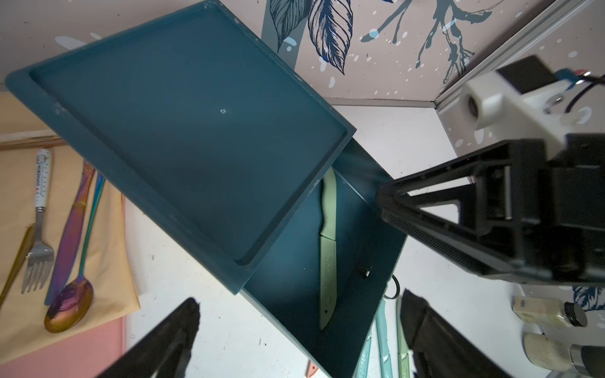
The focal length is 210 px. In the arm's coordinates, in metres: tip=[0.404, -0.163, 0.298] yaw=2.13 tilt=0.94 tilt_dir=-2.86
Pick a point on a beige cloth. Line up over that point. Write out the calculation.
Beige cloth: at (108, 264)
Where the gripper would land: (270, 298)
Error right in the picture: about -0.173 m
Error up in the picture: about 0.034 m
Picture right, in the arm's axes = (cos(yaw), sin(yaw)) = (cos(2.13), sin(2.13)) = (-0.531, 0.848)
Picture up, in the arm's axes = (-sin(yaw), cos(yaw)) = (-0.848, -0.531)
Move = error right * picture right + error up * picture up = -0.173 * (-0.531, 0.848) + 0.034 * (-0.848, -0.531) = (0.063, -0.165) m
Goal = tip + move = (0.404, -0.163) + (0.063, -0.165) = (0.467, -0.328) m
Length of the move = sqrt(0.063^2 + (-0.165)^2) = 0.177 m
Lined up before moving (within 0.02 m)? 0.177 >= 0.02, so no
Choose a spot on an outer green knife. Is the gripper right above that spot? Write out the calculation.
Outer green knife: at (331, 219)
Where the gripper would land: (270, 298)
Error right in the picture: about 0.083 m
Error up in the picture: about 0.076 m
Picture right, in the arm's axes = (cos(yaw), sin(yaw)) = (cos(2.13), sin(2.13)) = (-0.531, 0.848)
Picture up, in the arm's axes = (-sin(yaw), cos(yaw)) = (-0.848, -0.531)
Move = error right * picture right + error up * picture up = 0.083 * (-0.531, 0.848) + 0.076 * (-0.848, -0.531) = (-0.109, 0.030) m
Goal = tip + move = (0.404, -0.163) + (-0.109, 0.030) = (0.295, -0.133) m
Length of the move = sqrt((-0.109)^2 + 0.030^2) = 0.113 m
Lined up (within 0.02 m)? 0.113 >= 0.02, so no
